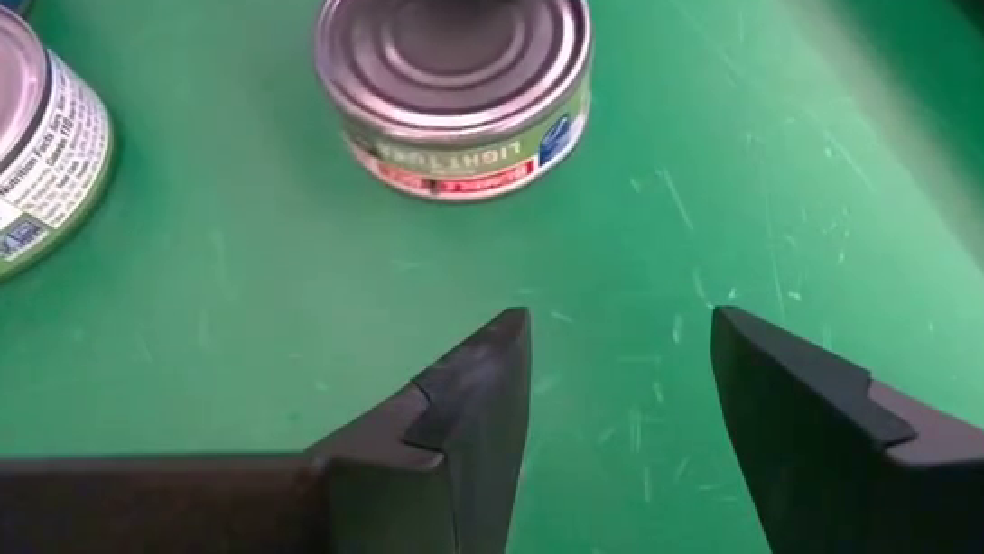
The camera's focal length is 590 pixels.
To tow the pale-lidded tin at 47,121 toward the nearer side edge of the picture, do you pull it right?
1) yes
2) no

2)

One statement says the pale-lidded tin at 47,121 is right of the image centre; another says it is left. Which should be accepted, the second or the first?
1) the first
2) the second

2)

